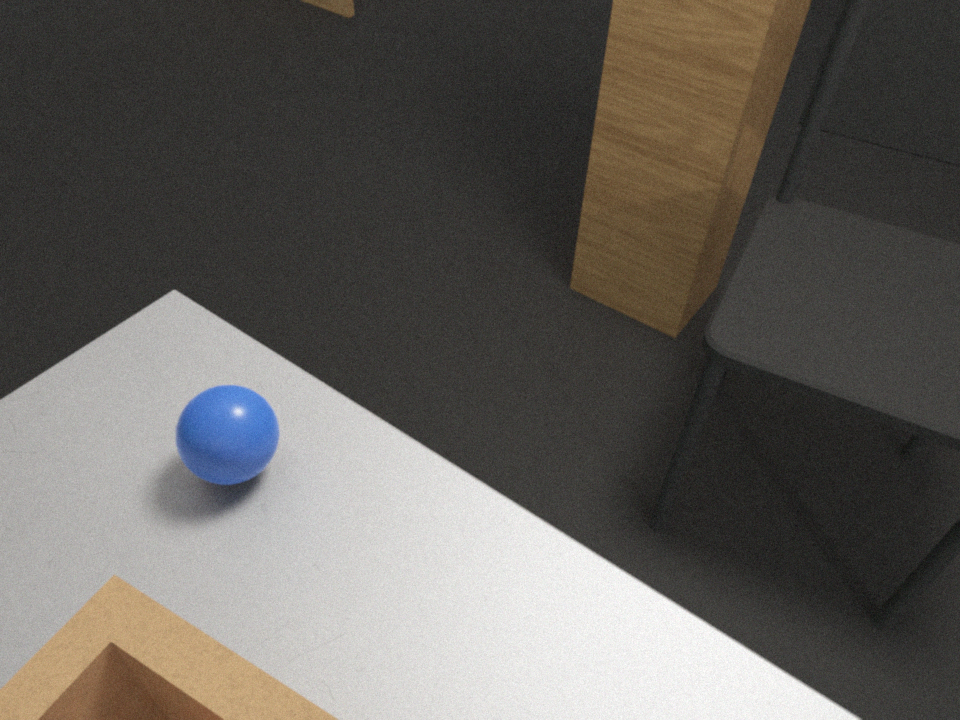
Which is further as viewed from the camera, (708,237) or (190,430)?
(708,237)

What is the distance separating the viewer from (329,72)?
98.70 inches

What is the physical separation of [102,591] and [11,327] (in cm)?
171.8

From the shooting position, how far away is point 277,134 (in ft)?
7.323

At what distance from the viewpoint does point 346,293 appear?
5.784 ft

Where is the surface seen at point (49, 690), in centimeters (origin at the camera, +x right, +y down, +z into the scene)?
(-10.4, 8.0, 18.5)

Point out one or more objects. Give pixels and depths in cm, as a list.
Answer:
- ball [227, 434]: 29.0 cm

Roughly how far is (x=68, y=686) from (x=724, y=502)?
4.405ft

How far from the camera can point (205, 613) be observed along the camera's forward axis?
0.278 m

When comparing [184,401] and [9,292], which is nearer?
[184,401]

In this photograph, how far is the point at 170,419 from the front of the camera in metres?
0.339

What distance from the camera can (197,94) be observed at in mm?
2380

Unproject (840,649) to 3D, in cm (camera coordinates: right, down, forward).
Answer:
(57.0, 45.8, 121.5)

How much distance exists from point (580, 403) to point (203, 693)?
1395 millimetres

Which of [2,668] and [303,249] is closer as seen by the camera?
[2,668]

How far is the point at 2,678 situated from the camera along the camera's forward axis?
0.260 meters

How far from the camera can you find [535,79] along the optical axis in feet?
8.255

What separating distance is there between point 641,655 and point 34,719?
0.187m
